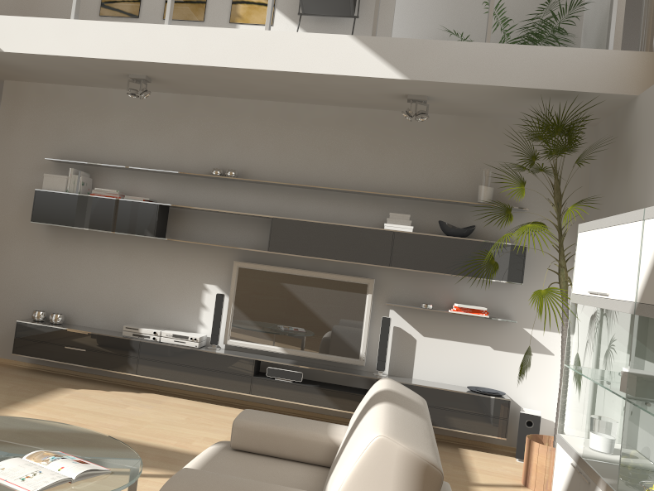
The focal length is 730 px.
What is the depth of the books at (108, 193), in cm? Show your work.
Opposite edges: (91, 191), (124, 195)
Real span ≈ 29.8 cm
Span in the image = √((124 - 91)² + (195 - 191)²) = 33 px
Depth = focal length · real span / span in the image = 730 · 29.8 / 33 = 659.2 cm
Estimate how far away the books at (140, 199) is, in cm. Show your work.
Opposite edges: (124, 197), (153, 201)
Real span ≈ 26.2 cm
Span in the image = √((153 - 124)² + (201 - 197)²) = 29 px
Depth = focal length · real span / span in the image = 730 · 26.2 / 29 = 659.5 cm
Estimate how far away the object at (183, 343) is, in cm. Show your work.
Opposite edges: (160, 341), (206, 343)
Real span ≈ 41.0 cm
Span in the image = √((206 - 160)² + (343 - 341)²) = 46 px
Depth = focal length · real span / span in the image = 730 · 41.0 / 46 = 650.7 cm
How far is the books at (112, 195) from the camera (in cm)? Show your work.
Opposite edges: (92, 191), (125, 195)
Real span ≈ 30.3 cm
Span in the image = √((125 - 92)² + (195 - 191)²) = 33 px
Depth = focal length · real span / span in the image = 730 · 30.3 / 33 = 670.3 cm
